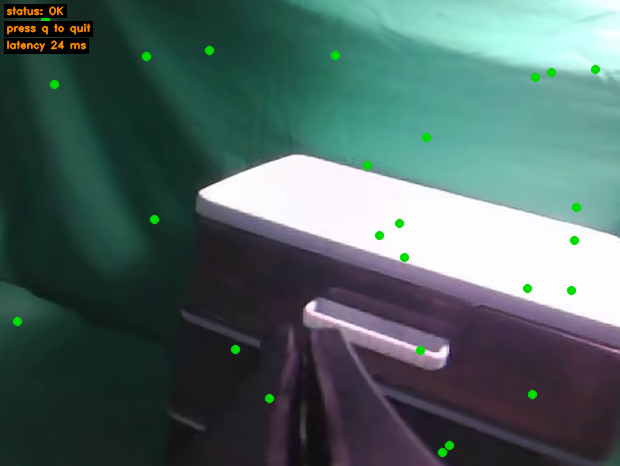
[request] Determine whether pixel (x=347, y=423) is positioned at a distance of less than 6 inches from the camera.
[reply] Yes.
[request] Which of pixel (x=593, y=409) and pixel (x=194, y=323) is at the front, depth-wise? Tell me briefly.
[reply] Pretty sure it's pixel (x=593, y=409).
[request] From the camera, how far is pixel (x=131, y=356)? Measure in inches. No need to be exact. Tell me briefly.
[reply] Its depth is about 33 inches.
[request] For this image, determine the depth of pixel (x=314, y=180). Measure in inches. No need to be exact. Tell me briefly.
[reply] The camera is 25 inches from pixel (x=314, y=180).
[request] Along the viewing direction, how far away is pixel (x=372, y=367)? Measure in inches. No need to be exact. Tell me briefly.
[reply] Depth: 20 inches.
